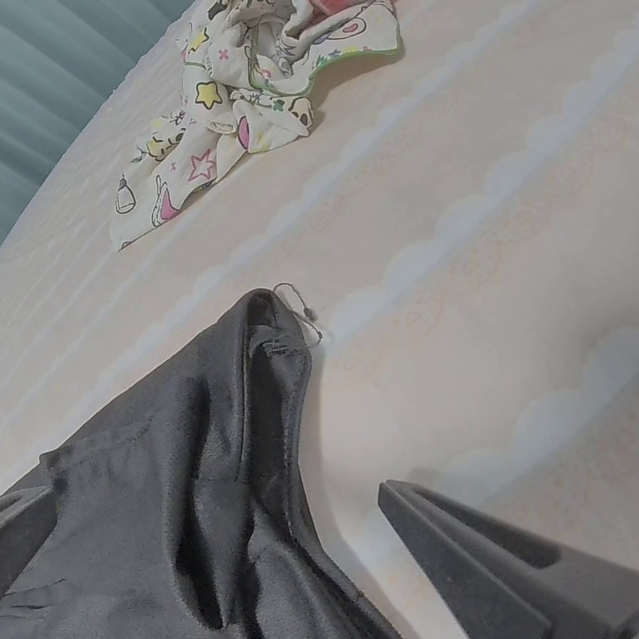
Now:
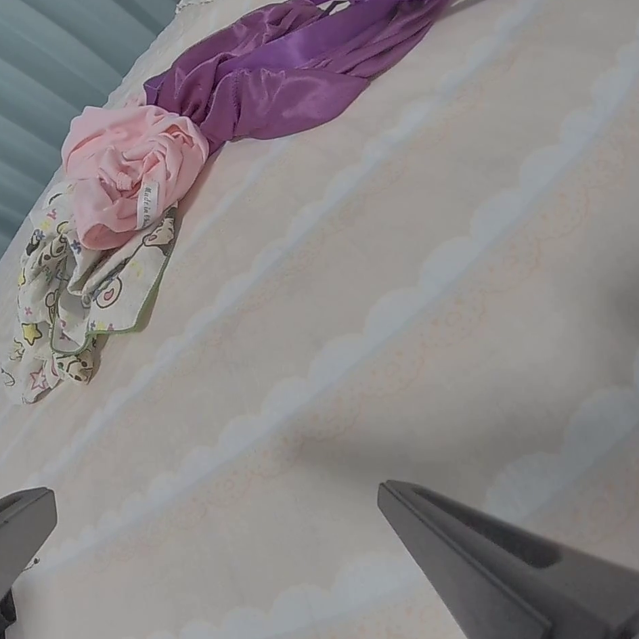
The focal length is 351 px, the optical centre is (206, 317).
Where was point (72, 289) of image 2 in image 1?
[287, 35]
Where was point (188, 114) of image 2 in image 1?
out of view
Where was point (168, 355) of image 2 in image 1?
[465, 55]
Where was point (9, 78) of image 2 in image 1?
[53, 15]
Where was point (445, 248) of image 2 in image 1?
out of view
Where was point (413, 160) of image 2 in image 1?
out of view
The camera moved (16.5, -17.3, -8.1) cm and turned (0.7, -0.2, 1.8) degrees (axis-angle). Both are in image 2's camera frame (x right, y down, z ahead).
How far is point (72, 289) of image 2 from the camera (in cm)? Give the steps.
In image 1: (287, 35)
Lens distortion: too large to triangulate
Depth by eye ~ 28.5 cm
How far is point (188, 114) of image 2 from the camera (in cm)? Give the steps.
In image 1: out of view, so can't triangulate
Depth by eye ~ 28.9 cm
